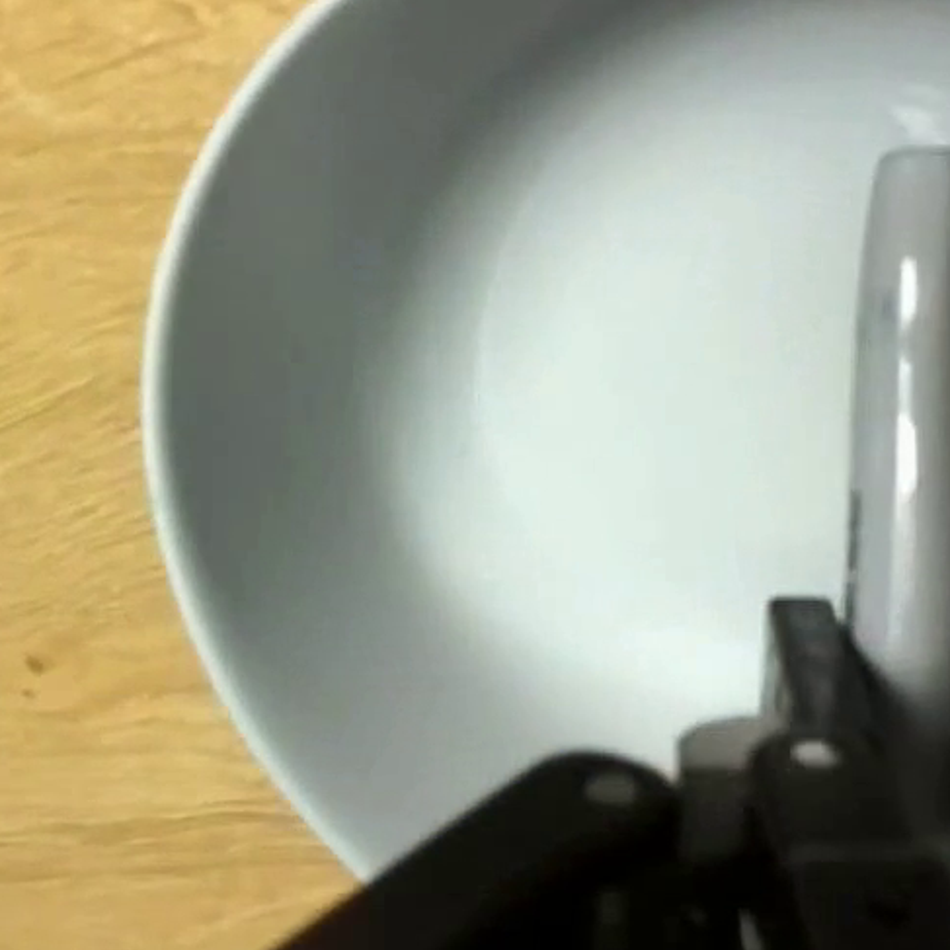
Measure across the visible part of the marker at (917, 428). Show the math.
Real span ≈ 6.1 cm
Opposite edges: (907, 713), (927, 150)
Span in pixels = √((927 − 907)² + (713 − 150)²) = 563 px
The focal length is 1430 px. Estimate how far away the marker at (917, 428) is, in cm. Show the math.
Depth = focal length × real span / span in pixels = 1430 × 6.1 / 563 = 15.5 cm
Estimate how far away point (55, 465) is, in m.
0.291
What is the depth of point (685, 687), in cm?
24.7
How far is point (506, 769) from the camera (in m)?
0.237
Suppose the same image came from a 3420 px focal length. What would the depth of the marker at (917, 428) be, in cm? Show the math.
Depth = focal length × real span / span in pixels = 3420 × 6.1 / 563 = 37.1 cm
